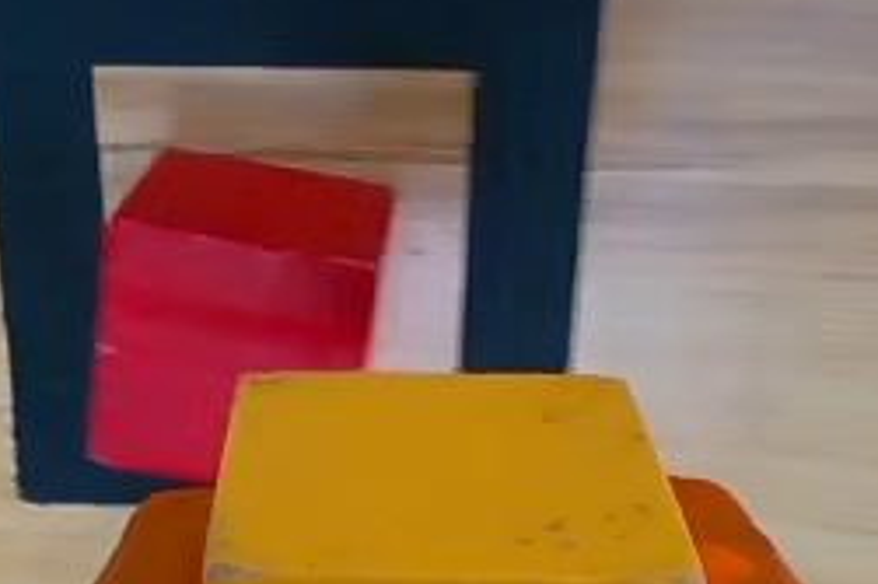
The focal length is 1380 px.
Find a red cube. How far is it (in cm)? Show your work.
Pixel: (239, 264)
Edges: (101, 299), (367, 346)
Size in pixels = sqrt((367 - 101)^2 + (346 - 299)^2) = 270 px
Physical size: about 3.9 cm
Distance = focal length * physical size / size in pixels = 1380 * 3.9 / 270 = 19.9 cm
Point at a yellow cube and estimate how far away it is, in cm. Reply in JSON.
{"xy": [449, 561], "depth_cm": 11.5}
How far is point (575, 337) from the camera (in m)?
0.241
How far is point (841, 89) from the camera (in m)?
0.219
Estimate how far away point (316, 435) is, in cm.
13.0
